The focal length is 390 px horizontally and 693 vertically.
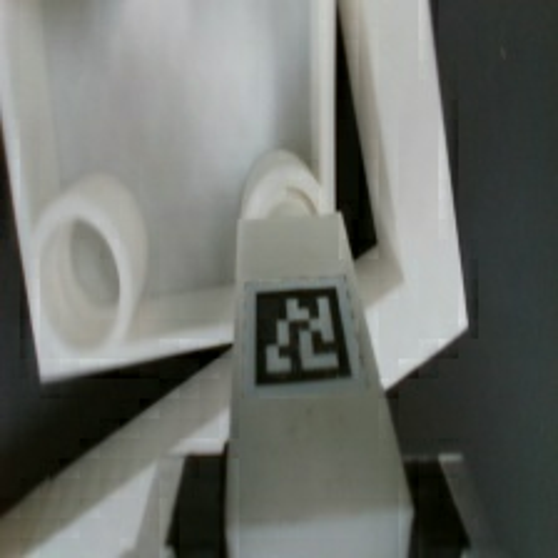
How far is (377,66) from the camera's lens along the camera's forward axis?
0.13 metres

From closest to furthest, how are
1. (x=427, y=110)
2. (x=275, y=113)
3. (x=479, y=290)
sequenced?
(x=427, y=110) → (x=275, y=113) → (x=479, y=290)

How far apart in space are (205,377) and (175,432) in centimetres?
1.8

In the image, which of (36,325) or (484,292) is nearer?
(36,325)

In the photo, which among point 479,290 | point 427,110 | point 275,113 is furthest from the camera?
point 479,290

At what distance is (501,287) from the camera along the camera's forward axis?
17.6 cm

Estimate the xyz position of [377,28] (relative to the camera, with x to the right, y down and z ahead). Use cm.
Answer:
(3.0, -4.4, 12.4)

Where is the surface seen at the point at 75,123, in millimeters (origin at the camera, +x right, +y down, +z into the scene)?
(-76, -31, 144)

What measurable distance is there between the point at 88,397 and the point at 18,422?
0.03m

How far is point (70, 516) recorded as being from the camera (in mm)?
145

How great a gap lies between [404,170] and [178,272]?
0.292 feet

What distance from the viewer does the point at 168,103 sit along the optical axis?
0.15 m

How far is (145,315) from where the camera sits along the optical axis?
15.2 centimetres

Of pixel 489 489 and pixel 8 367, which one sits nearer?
pixel 8 367

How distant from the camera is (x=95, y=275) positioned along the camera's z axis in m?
0.15

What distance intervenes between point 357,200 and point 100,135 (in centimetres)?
10.0

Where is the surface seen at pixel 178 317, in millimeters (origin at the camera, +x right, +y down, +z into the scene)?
(-40, 9, 151)

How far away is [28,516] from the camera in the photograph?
159mm

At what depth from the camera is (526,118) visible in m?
0.16

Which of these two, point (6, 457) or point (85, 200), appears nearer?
point (85, 200)

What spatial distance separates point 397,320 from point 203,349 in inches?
3.08

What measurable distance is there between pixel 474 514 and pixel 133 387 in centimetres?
13.4

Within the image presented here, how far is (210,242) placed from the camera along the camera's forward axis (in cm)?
15.7
